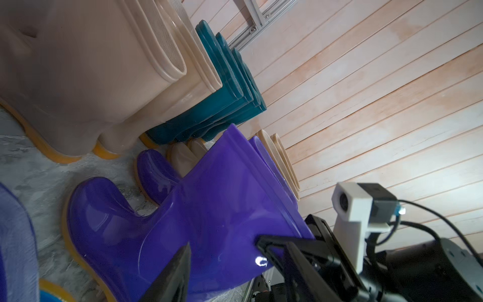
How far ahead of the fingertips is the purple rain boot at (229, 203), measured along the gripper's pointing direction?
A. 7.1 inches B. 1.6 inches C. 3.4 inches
C. 3.4 inches
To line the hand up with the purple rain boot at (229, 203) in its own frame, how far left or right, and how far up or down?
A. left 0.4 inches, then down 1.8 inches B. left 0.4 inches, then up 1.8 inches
A. left 0.4 inches, then down 1.8 inches
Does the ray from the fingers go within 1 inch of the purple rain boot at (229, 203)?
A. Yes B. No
B. No
